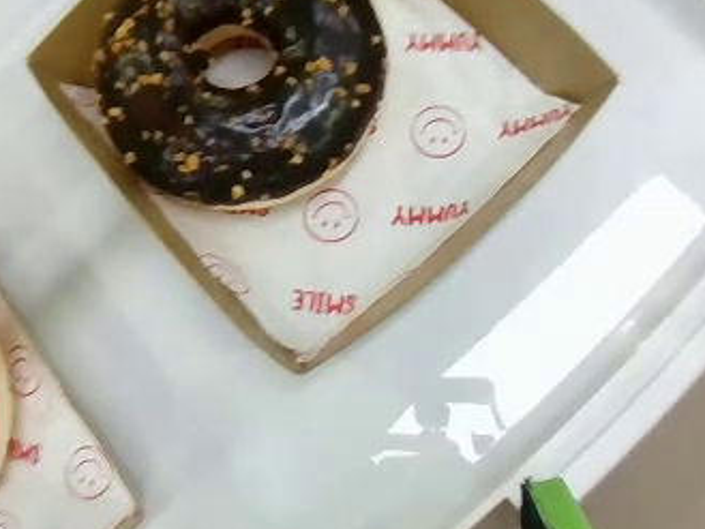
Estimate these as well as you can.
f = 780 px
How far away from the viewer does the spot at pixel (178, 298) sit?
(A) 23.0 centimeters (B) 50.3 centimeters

A

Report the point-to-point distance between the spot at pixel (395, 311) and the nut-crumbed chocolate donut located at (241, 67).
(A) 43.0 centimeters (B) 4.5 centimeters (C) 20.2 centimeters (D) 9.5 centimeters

D

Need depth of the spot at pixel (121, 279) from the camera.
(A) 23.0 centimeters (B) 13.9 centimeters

A

